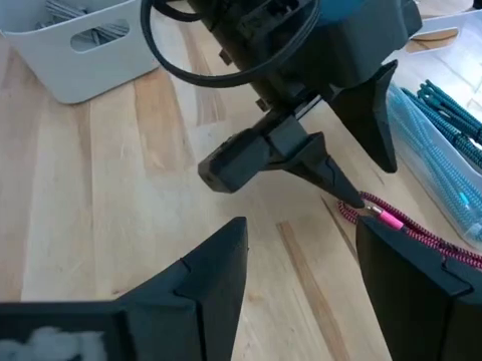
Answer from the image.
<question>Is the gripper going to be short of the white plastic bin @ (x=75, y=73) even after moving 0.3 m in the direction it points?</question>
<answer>no</answer>
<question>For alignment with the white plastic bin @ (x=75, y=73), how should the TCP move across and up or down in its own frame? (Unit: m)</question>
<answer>0.208 to the left, 0.042 up</answer>
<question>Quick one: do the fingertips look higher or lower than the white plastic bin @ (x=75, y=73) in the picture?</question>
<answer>lower</answer>
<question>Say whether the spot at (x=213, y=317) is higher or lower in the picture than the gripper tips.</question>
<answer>lower</answer>
